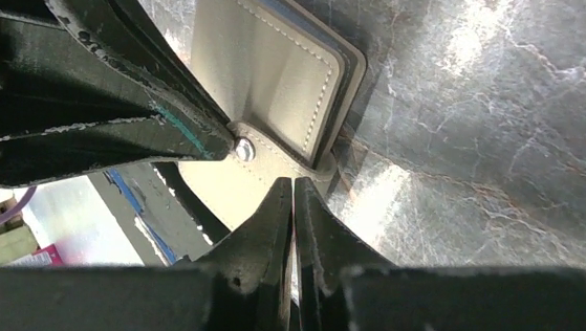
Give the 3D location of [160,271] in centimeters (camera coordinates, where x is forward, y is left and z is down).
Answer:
(3.5, 1.0, 0.8)

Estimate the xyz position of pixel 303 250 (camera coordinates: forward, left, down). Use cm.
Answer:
(8.8, -0.2, 1.6)

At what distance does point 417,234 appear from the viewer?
151mm

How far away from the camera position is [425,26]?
0.399ft

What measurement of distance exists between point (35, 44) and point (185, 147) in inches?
2.41

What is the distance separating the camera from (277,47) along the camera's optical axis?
14.4 cm

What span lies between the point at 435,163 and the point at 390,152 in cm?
1.6

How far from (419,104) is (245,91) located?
0.064m

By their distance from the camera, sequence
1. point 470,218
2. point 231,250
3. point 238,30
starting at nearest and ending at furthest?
1. point 231,250
2. point 470,218
3. point 238,30

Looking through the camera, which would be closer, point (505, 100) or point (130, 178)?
point (505, 100)

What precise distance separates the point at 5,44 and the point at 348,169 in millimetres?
110

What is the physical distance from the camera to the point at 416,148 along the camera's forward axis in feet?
0.453

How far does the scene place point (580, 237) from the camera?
0.365ft

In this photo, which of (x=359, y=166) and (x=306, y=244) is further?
(x=359, y=166)

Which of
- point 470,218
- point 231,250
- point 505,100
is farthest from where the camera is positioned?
point 470,218

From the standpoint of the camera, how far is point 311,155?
0.500ft

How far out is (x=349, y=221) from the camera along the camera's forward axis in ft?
0.571

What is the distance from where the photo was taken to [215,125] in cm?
15.5

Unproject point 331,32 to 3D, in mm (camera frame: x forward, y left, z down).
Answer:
(143, -13, -43)

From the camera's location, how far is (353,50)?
14.0cm

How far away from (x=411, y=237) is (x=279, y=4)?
0.090 m

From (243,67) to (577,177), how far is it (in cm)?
10.7
